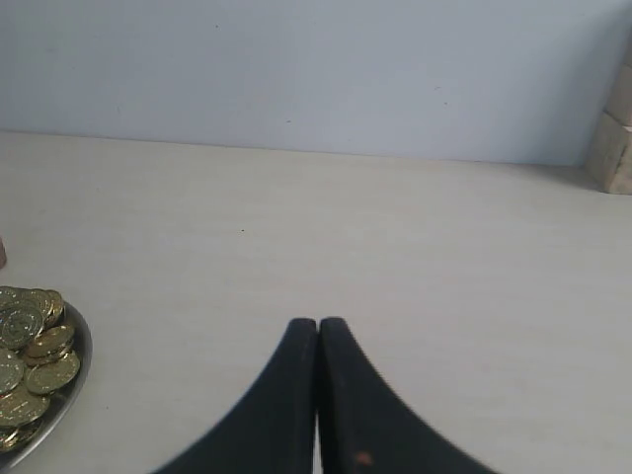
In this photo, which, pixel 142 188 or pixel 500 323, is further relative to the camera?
pixel 142 188

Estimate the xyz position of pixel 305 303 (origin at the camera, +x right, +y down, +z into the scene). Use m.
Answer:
(-0.007, 0.074, 0.417)

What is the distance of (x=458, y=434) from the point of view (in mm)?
316

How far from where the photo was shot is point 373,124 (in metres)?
0.66

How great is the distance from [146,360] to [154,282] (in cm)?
9.1

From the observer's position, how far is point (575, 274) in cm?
46.2

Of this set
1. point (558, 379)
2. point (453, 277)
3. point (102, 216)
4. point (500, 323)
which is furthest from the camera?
point (102, 216)

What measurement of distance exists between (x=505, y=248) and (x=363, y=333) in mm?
196

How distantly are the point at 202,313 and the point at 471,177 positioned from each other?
1.291 feet

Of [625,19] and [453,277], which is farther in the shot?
[625,19]

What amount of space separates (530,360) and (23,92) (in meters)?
0.71

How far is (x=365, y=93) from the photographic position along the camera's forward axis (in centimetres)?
63.2

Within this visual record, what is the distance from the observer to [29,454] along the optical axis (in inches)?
11.70

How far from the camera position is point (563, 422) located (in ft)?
1.07

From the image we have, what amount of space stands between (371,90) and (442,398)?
1.346 ft

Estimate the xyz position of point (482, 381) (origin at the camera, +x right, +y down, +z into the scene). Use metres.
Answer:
(0.120, 0.118, 0.351)

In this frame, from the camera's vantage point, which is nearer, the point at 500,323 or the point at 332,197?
the point at 500,323

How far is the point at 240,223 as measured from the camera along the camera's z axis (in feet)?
1.72

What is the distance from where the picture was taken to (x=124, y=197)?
56.8 centimetres

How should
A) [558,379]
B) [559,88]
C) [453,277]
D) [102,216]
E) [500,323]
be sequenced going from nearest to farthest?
[558,379] → [500,323] → [453,277] → [102,216] → [559,88]

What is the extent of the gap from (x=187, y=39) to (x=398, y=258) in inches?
15.25

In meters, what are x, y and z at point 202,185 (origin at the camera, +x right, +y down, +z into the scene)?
(-0.136, -0.040, 0.595)

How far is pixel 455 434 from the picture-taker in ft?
1.04
